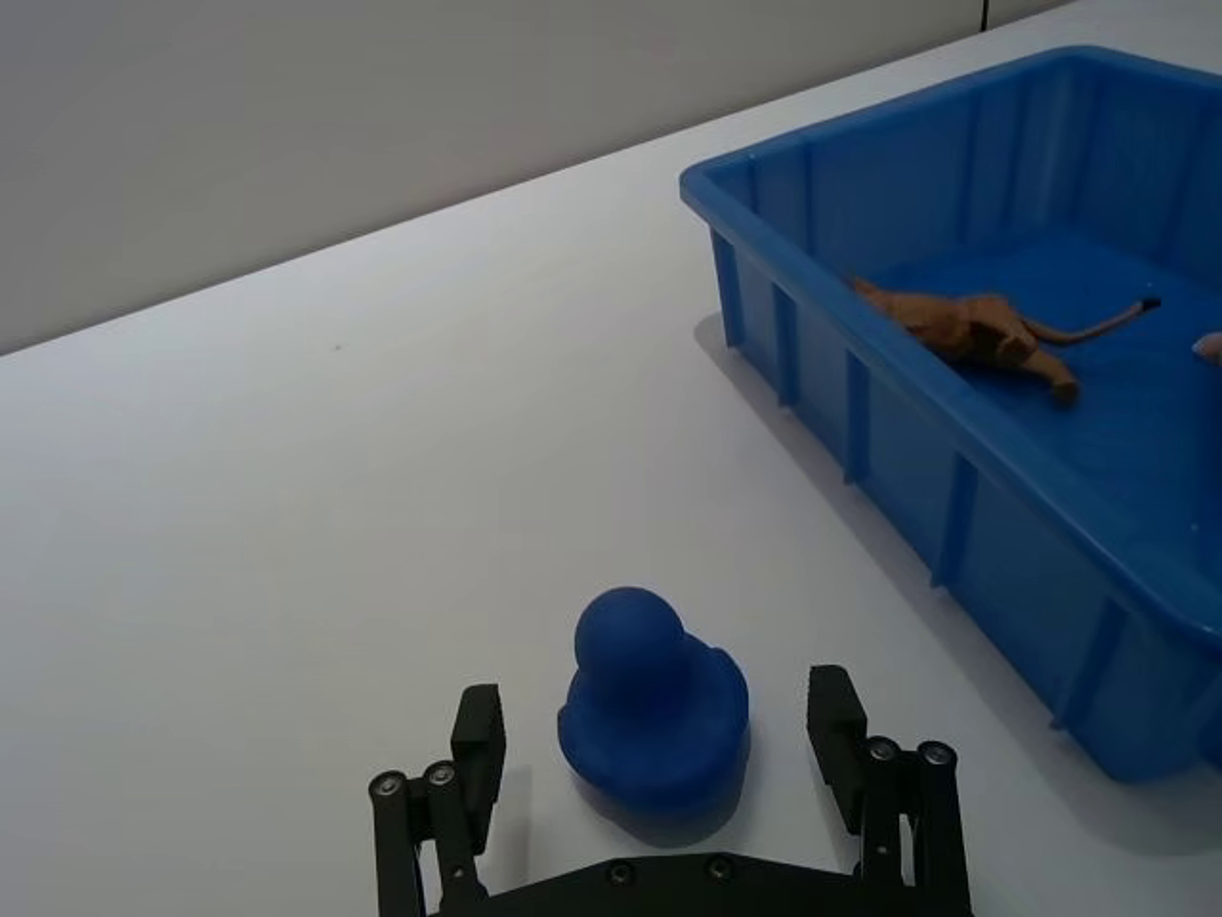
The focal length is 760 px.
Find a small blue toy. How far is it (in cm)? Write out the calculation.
Pixel: (655, 711)
Opposite edges: (636, 810), (676, 615)
Size in the image = √((676 − 636)² + (810 − 615)²) = 199 px
Real size ≈ 4.1 cm
Distance = focal length × real size / size in the image = 760 × 4.1 / 199 = 15.7 cm
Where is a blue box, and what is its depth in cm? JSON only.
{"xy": [1051, 180], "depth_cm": 31.4}
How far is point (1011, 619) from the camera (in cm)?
17.7
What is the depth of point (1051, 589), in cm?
15.4
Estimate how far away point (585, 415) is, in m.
0.295
